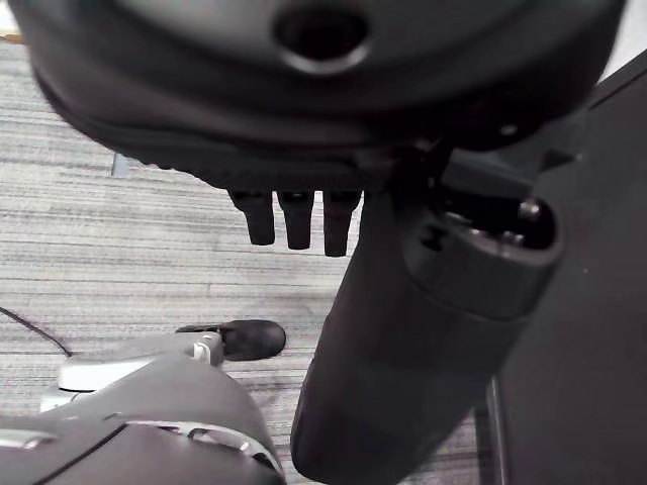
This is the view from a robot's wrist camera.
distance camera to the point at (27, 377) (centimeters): 52
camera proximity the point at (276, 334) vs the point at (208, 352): point at (208, 352)
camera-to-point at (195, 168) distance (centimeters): 7
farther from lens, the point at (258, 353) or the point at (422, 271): point at (258, 353)
